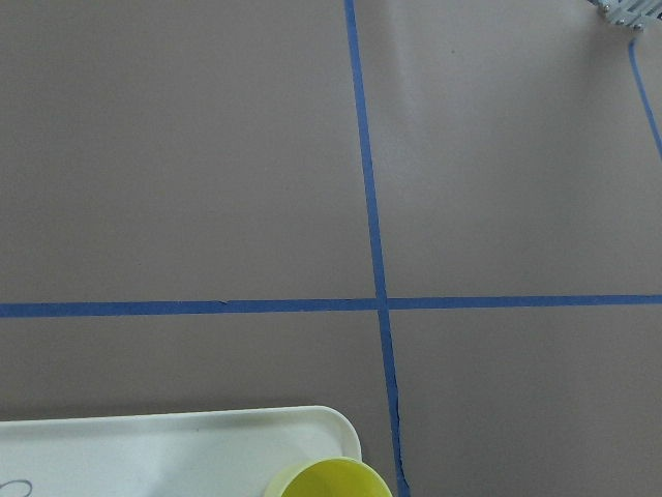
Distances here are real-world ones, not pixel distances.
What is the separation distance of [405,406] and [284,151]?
241 millimetres

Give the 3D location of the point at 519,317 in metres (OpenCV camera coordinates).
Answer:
(0.176, 0.062, 0.449)

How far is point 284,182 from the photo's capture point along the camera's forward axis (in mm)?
420

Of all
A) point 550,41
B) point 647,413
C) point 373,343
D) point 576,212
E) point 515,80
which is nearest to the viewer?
point 373,343

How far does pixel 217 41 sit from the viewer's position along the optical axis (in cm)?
44.5

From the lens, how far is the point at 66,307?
1.114ft

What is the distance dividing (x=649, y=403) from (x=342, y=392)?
31.2cm

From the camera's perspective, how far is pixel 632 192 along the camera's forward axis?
0.548 meters

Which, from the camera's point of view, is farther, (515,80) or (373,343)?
(515,80)

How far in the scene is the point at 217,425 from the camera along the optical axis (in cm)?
34.3

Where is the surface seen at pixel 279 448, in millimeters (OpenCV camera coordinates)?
(-38, 144, 351)

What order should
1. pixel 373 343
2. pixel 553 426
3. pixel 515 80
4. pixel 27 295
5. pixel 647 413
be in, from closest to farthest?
1. pixel 27 295
2. pixel 373 343
3. pixel 553 426
4. pixel 647 413
5. pixel 515 80

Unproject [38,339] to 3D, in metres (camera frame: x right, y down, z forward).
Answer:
(-0.200, 0.060, 0.328)

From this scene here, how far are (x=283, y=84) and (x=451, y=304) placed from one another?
0.840 ft

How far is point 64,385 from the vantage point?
32.4 cm

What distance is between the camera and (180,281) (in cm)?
36.8

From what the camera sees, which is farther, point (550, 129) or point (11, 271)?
point (550, 129)

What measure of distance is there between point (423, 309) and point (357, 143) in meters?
0.166

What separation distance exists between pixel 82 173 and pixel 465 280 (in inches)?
13.24

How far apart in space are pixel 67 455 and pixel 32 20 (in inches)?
13.59

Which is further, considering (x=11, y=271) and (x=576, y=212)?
(x=576, y=212)

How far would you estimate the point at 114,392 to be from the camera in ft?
1.088

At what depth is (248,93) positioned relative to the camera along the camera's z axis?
0.438 m
